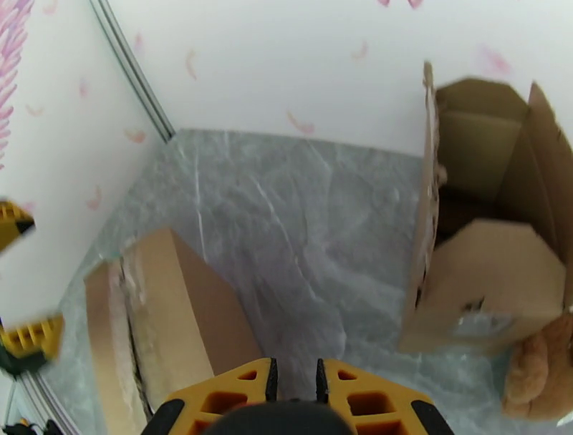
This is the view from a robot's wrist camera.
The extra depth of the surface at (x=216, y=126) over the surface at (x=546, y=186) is 0.45 metres.
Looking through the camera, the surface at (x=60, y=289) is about 0.52 metres away.
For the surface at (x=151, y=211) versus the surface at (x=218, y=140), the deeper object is the surface at (x=218, y=140).
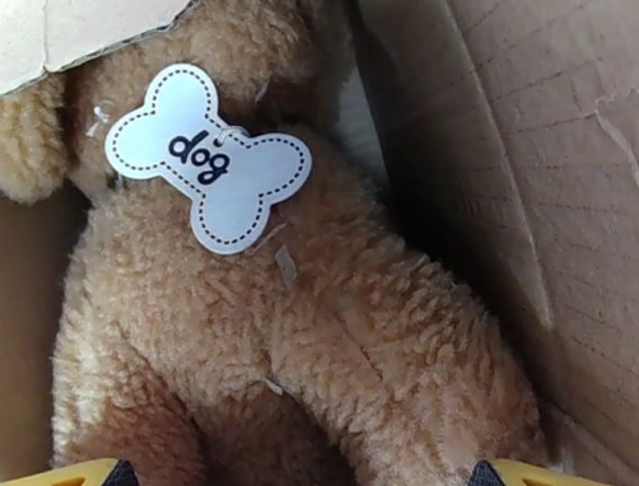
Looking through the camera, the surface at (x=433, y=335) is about 0.11 metres away.
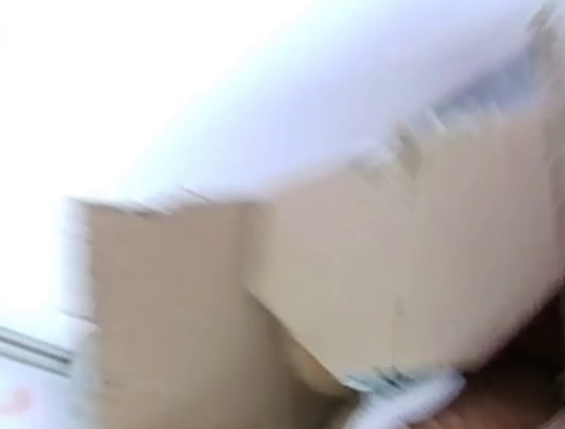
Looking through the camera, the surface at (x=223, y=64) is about 0.50 metres away.
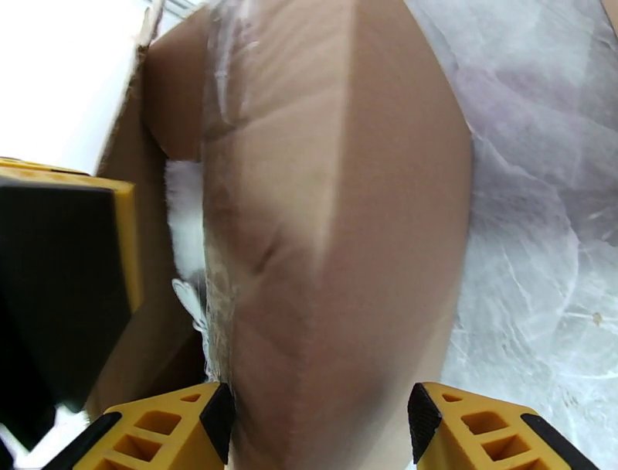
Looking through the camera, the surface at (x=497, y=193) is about 0.18 metres away.
